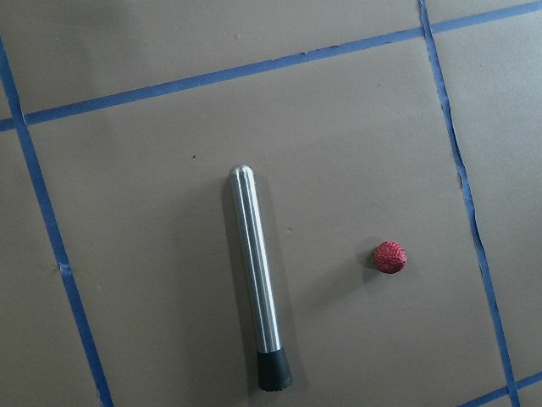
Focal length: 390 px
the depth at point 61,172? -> Roughly 350 mm.
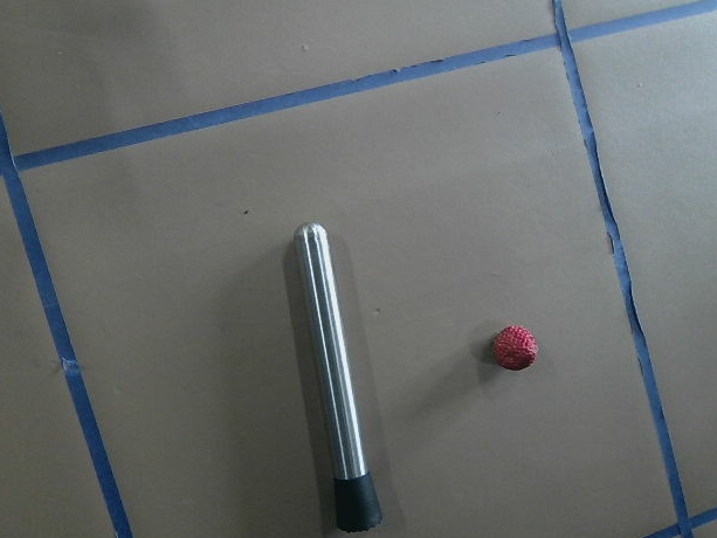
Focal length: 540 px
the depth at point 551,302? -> Roughly 413 mm.
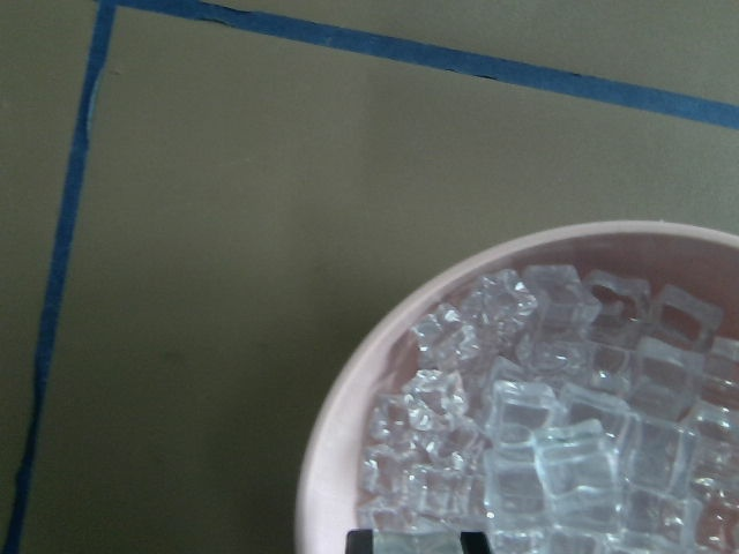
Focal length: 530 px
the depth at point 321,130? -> Roughly 262 mm.
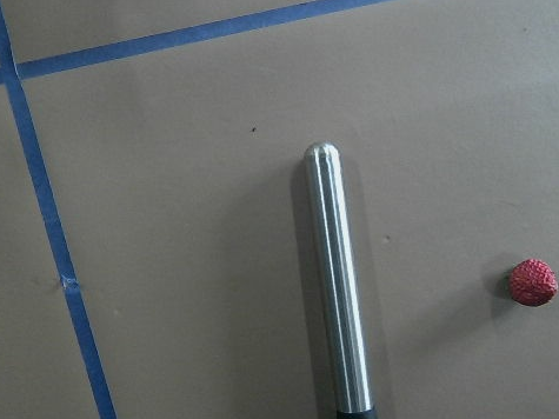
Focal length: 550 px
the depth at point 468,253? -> Roughly 373 mm.
